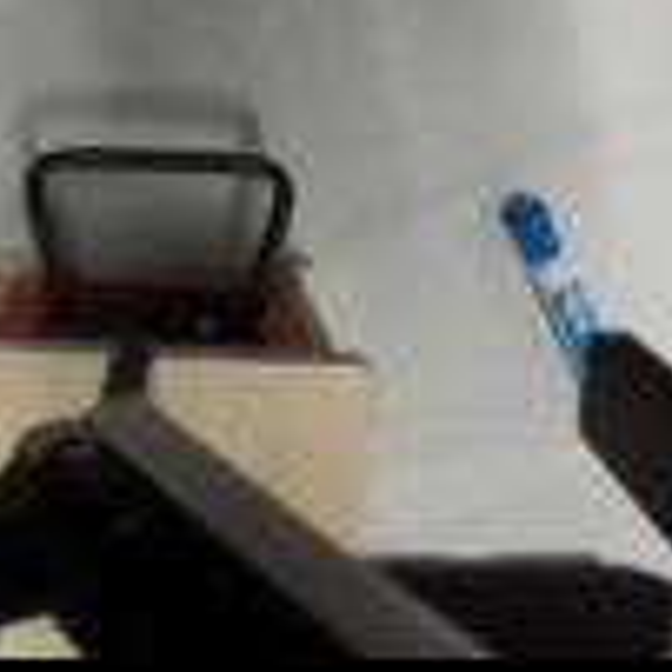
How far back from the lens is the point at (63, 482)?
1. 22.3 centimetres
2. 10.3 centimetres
2. 10.3 centimetres
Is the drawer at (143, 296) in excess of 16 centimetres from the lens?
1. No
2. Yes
2. Yes
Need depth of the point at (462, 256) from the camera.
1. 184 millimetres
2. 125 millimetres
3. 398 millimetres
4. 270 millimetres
3. 398 millimetres
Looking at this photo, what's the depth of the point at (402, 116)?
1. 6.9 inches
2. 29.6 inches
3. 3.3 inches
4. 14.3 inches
4. 14.3 inches
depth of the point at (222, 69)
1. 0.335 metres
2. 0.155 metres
1. 0.335 metres
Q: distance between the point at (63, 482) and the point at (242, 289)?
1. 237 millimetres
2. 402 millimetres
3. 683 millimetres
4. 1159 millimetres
1. 237 millimetres
